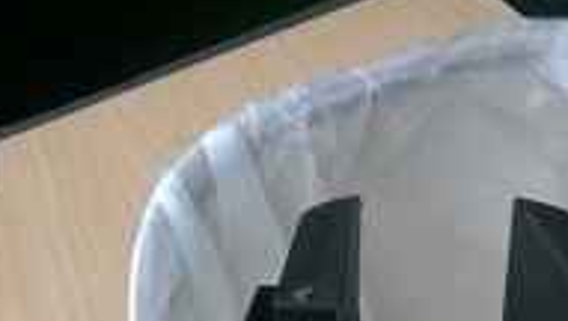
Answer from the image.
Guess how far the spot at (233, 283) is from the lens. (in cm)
22.5
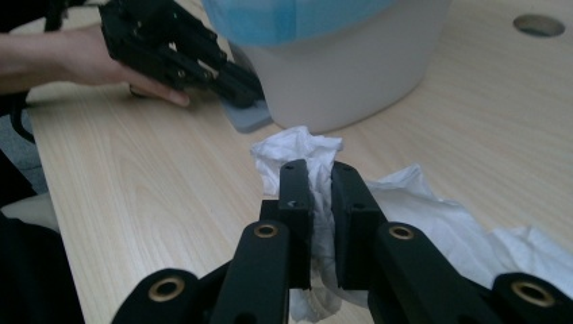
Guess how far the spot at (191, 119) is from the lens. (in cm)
30.4
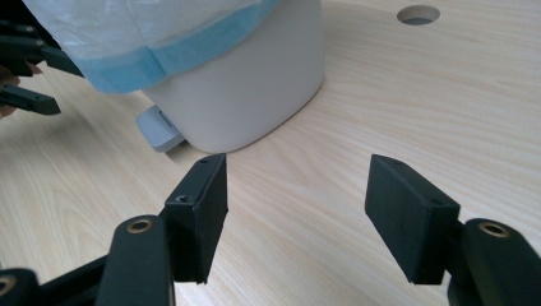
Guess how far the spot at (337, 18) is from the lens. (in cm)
39.0
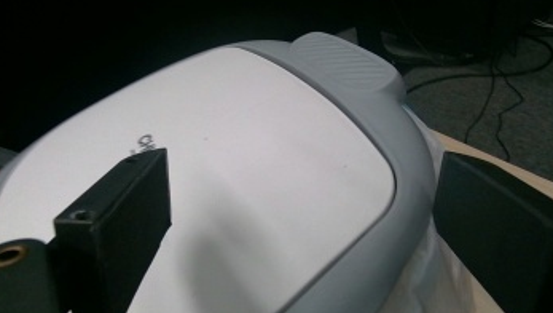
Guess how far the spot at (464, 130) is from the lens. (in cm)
133.1
